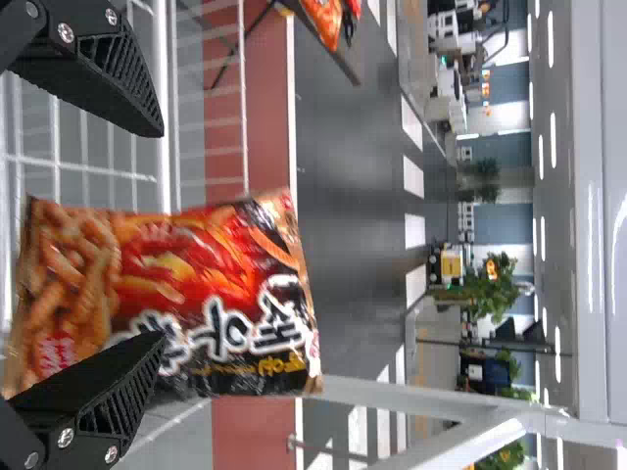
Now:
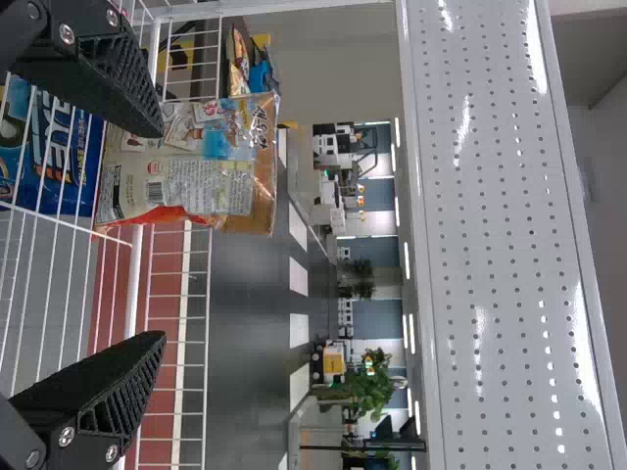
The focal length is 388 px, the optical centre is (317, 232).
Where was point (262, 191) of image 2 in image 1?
out of view
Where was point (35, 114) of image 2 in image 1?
out of view
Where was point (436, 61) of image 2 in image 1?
out of view
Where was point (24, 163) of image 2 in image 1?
out of view
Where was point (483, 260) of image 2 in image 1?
out of view
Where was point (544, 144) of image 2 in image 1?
out of view
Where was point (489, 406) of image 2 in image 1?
out of view
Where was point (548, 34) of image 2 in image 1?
out of view
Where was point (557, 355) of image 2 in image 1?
out of view
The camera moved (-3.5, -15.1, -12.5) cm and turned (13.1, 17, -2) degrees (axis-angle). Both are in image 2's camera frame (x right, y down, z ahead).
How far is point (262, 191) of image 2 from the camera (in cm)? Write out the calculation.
Match in image 1: out of view, so can't triangulate
Depth by eye ≈ 41.0 cm
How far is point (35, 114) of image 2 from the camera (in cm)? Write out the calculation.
Match in image 1: out of view, so can't triangulate
Depth by eye ≈ 42.1 cm
